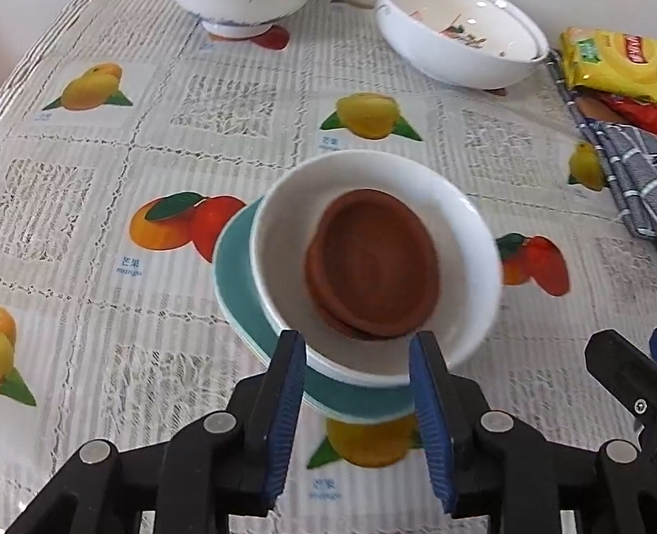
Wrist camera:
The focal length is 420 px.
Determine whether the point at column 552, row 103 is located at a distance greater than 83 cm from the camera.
No.

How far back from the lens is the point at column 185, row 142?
29.3 cm.

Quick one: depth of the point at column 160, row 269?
24.6 cm.

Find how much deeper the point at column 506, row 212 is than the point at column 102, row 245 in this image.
7.5 cm.

